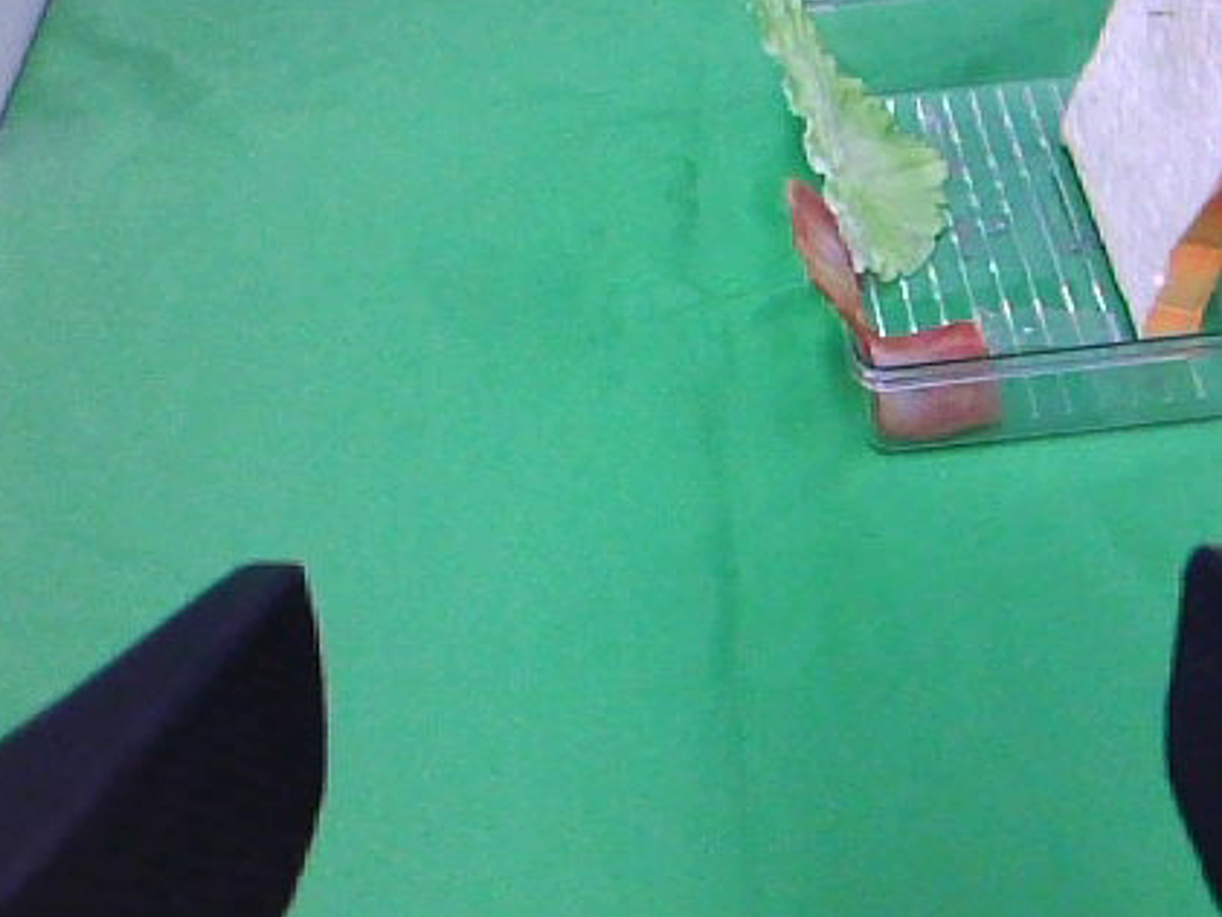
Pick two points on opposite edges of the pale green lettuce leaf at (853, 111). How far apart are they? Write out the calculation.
Real span ≈ 10.4 cm
Opposite edges: (809, 13), (922, 261)
Apparent span = √((922 − 809)² + (261 − 13)²) = 273 px
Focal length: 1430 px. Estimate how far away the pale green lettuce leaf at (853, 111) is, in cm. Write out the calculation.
Depth = focal length × real span ÷ apparent span = 1430 × 10.4 ÷ 273 = 54.5 cm
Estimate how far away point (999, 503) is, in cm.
45.1
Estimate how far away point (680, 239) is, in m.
0.533
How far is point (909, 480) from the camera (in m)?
0.458
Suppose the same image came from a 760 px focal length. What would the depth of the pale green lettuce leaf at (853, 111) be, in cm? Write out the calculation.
Depth = focal length × real span ÷ apparent span = 760 × 10.4 ÷ 273 = 29.0 cm
